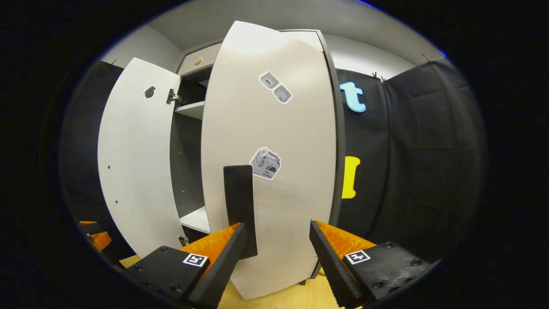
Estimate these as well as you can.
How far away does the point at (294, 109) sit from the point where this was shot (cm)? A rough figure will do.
27 centimetres.
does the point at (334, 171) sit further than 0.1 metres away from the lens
Yes.
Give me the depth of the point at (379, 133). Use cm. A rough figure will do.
82 centimetres.
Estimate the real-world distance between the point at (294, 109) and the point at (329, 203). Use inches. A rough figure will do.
9 inches.
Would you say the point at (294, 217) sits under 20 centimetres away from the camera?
No.
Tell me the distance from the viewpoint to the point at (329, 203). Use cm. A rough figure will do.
28 centimetres.
